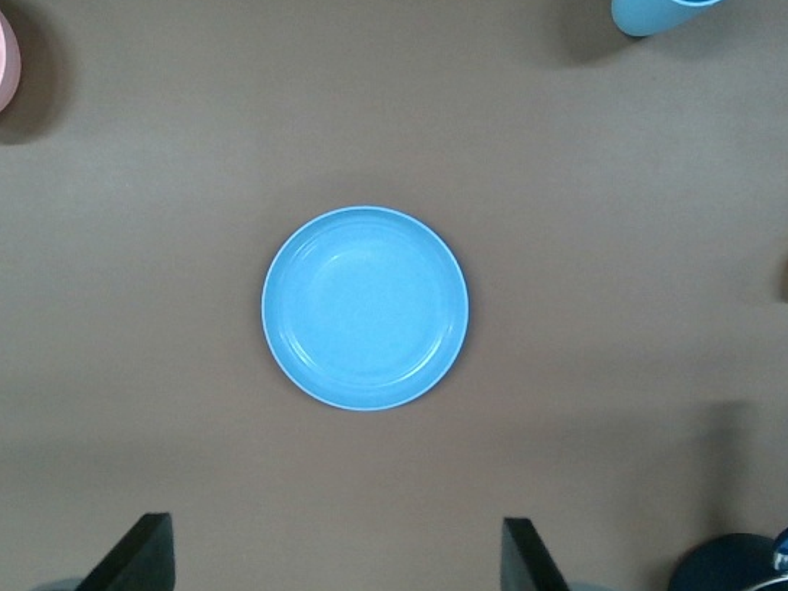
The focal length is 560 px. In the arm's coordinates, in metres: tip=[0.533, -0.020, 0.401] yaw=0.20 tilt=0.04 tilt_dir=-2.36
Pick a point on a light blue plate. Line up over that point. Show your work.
Light blue plate: pixel (365, 314)
Going straight down, the gripper lands at: (378, 332)
Offset right in the image ≈ -0.013 m
Offset up in the image ≈ 0.018 m
Image right, in the arm's axes = (cos(yaw), sin(yaw)) = (cos(0.20), sin(0.20)) = (0.980, 0.199)
Image up, in the arm's axes = (-sin(yaw), cos(yaw)) = (-0.199, 0.980)
Move = offset right · image right + offset up · image up = -0.013 · (0.980, 0.199) + 0.018 · (-0.199, 0.980) = (-0.016, 0.015) m
Target = tip + move = (0.533, -0.020) + (-0.016, 0.015) = (0.517, -0.005) m
Length of the move = √((-0.016)² + 0.015²) = 0.022 m
Lined up already (within 0.02 m)? 0.022 ≥ 0.02, so no
